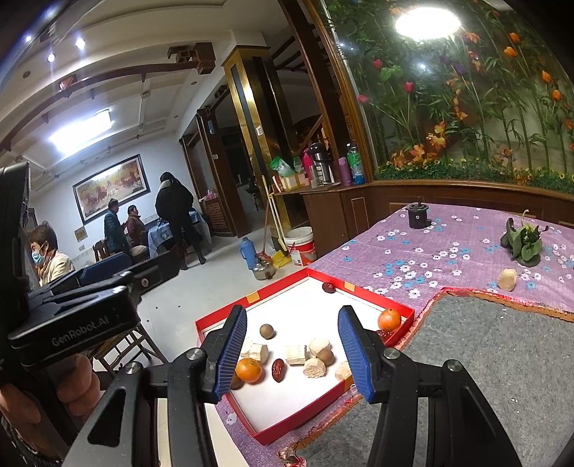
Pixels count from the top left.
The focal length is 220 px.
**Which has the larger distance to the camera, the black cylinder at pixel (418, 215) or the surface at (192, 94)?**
the surface at (192, 94)

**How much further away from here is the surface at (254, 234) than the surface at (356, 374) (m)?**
3.827 m

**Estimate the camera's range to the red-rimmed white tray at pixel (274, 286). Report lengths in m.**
0.443 m

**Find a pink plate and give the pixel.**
not in the image

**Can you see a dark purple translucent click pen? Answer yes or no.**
no

